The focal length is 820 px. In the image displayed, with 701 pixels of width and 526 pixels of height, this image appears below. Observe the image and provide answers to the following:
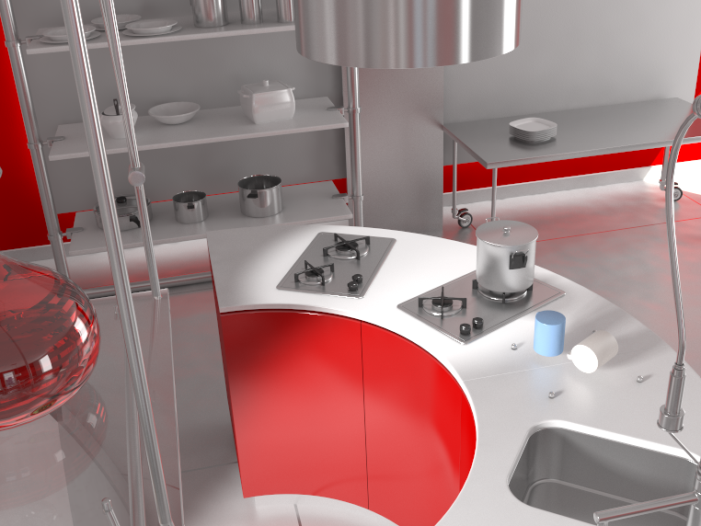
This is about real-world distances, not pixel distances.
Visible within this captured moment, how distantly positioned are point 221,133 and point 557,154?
69.1 inches

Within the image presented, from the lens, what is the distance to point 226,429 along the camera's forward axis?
343cm

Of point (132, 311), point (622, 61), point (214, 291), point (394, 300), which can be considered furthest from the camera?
point (622, 61)

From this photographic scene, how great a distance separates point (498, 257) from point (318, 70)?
8.05 ft

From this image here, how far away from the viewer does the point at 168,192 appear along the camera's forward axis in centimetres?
468

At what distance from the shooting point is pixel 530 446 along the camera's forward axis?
2010mm

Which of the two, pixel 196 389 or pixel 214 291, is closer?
pixel 214 291

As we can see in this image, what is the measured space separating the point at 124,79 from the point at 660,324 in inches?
142

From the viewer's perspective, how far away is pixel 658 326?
401 centimetres

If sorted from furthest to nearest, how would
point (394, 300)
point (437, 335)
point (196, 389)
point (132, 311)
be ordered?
point (196, 389)
point (394, 300)
point (437, 335)
point (132, 311)

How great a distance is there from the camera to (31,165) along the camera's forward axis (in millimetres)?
4734

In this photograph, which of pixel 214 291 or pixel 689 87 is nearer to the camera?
pixel 214 291

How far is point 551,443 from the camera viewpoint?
204cm

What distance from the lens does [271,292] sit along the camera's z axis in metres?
2.65

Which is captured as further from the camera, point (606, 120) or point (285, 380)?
point (606, 120)

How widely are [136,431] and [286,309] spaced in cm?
178

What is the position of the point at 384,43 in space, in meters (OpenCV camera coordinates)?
(0.09, -0.56, 2.06)

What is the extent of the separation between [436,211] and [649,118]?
4.45 ft

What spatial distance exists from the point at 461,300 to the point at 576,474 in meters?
0.65

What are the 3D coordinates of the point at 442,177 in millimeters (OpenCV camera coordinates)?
(557, -524, 4964)

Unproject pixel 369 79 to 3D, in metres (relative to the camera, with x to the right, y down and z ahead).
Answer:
(0.11, -1.04, 4.59)

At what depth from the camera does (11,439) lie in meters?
0.83

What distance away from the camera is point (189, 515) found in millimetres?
2999
